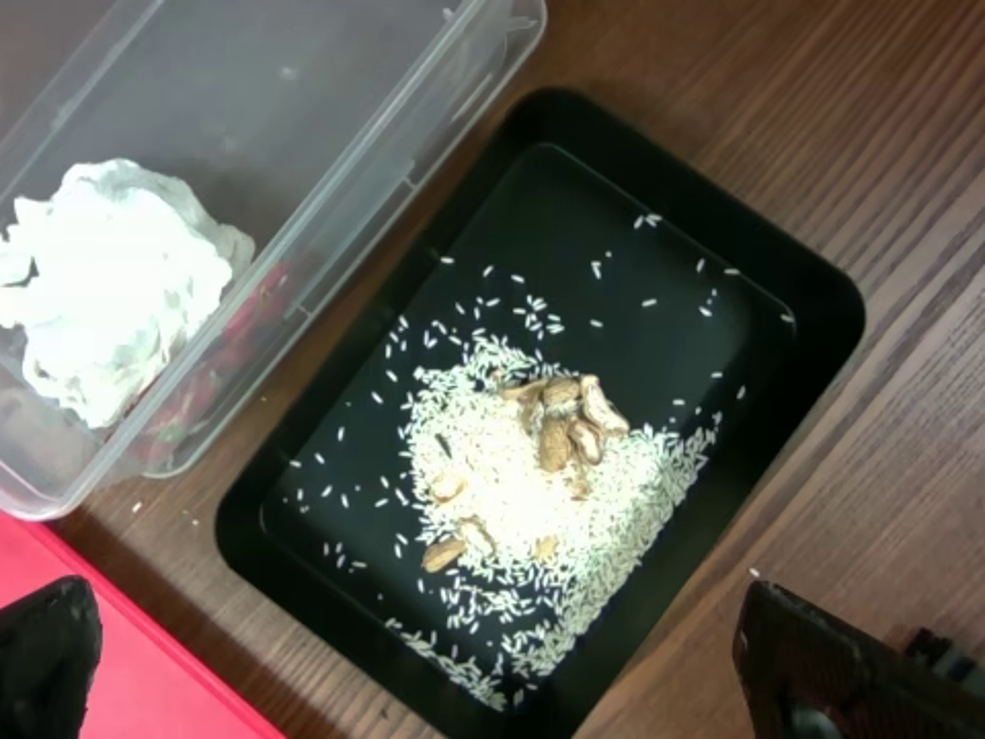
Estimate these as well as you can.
Prompt: Depth reading at the black tray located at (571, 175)?
Response: From the lens, the black tray is about 33.7 centimetres away.

Prompt: aim check on the black tray, tolerance 3 centimetres
Response: No.

